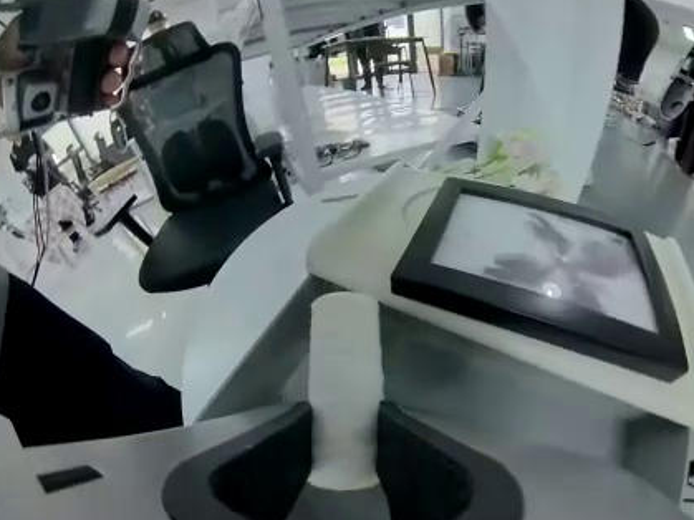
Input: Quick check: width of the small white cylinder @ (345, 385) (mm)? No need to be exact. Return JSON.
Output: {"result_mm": 31}
